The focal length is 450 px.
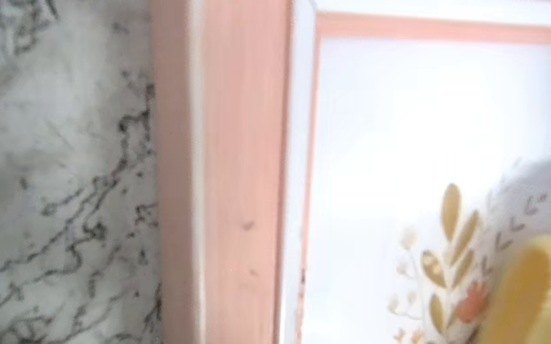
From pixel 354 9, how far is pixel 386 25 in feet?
0.033

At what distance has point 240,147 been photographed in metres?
0.063

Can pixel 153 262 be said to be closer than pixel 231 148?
No

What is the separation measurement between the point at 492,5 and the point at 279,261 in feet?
0.187

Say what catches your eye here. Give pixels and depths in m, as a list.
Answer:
- rail [230, 137]: 0.062 m

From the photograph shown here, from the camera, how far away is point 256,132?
64 mm

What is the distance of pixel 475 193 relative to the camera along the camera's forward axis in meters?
0.108

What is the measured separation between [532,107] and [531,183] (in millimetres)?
18

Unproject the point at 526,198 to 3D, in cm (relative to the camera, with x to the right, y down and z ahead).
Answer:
(5.9, 0.6, 11.7)

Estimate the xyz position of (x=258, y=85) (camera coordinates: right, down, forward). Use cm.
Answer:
(-0.3, -1.1, 6.4)

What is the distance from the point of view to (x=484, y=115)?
0.103m

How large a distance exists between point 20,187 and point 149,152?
0.022m

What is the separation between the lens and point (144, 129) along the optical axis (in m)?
0.076

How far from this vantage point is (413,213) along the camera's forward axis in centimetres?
10.0

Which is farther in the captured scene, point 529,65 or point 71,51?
point 529,65

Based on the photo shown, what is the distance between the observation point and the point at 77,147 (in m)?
0.071

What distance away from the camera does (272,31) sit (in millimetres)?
64

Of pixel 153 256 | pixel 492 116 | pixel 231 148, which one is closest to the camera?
pixel 231 148
